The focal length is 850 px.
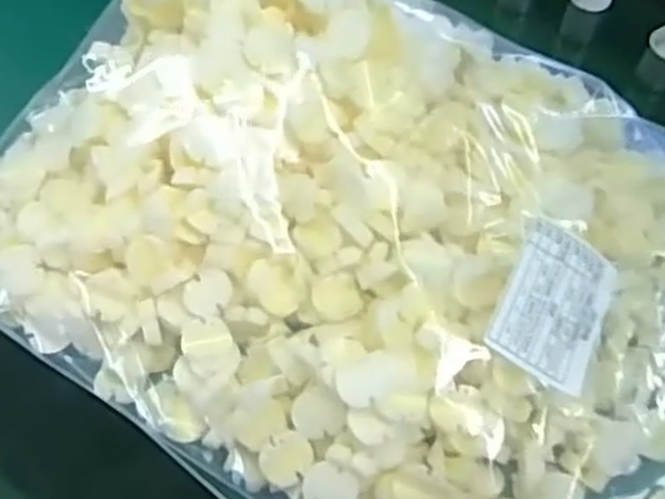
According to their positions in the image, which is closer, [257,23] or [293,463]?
[293,463]

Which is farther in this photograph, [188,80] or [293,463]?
[188,80]

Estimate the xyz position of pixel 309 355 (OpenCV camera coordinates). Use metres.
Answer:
(-0.012, 0.054, 0.427)

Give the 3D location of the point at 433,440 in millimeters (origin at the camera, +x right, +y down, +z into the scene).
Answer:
(53, 101, 448)

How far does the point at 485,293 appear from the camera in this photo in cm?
45.3

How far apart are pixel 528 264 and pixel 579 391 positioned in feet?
0.224

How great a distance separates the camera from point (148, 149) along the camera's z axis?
18.73 inches

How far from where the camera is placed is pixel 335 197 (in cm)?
46.7

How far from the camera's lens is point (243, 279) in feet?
1.542

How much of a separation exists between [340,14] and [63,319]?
0.234 m

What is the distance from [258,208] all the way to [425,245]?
94 mm

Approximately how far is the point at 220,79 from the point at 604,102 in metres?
0.224

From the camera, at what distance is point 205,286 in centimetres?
47.0

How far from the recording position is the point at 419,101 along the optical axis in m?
0.487

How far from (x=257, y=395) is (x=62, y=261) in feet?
0.443

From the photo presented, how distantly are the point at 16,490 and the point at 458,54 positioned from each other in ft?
3.114

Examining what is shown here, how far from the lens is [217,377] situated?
449 mm

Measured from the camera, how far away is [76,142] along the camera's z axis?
0.499 m

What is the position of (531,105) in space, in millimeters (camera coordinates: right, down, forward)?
(116, -84, 495)

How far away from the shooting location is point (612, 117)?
0.499 meters

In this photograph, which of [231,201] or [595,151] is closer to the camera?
[231,201]
